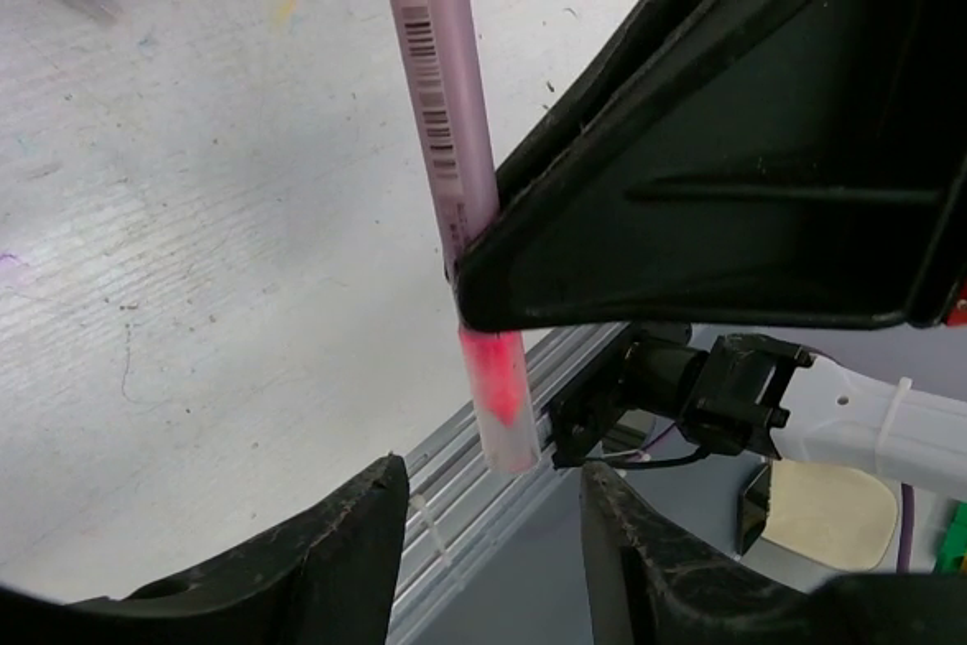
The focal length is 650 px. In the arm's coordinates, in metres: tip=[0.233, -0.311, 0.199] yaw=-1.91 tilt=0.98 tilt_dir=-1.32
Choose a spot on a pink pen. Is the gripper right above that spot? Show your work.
Pink pen: pixel (436, 28)
Spot straight below the gripper: (490, 473)
Gap right in the image ≈ -0.024 m
Gap up in the image ≈ 0.087 m
Image right, in the arm's axes = (cos(yaw), sin(yaw)) = (cos(-1.91), sin(-1.91)) = (-0.333, -0.943)
Image up, in the arm's axes = (-sin(yaw), cos(yaw)) = (0.943, -0.333)
Move = gap right · image right + gap up · image up = -0.024 · (-0.333, -0.943) + 0.087 · (0.943, -0.333) = (0.090, -0.006) m
Goal = tip + move = (0.233, -0.311) + (0.090, -0.006) = (0.323, -0.317) m
Length of the move = √(0.090² + (-0.006)²) = 0.090 m
Lined up (within 0.02 m)? 0.090 ≥ 0.02, so no
